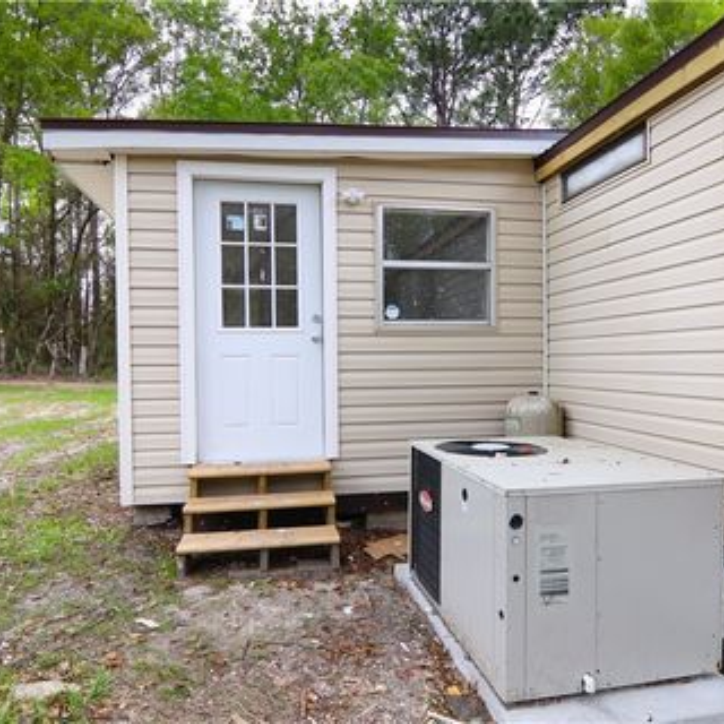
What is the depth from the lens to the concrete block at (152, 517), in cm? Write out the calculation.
Opposite edges: (131, 516), (173, 516)
True size parallel to the image plane ≈ 26.6 cm
Size in pixels = 173 - 131 = 42 px
Focal length ≈ 660 px
Distance = focal length * true size / size in pixels = 660 * 26.6 / 42 = 418.0 cm
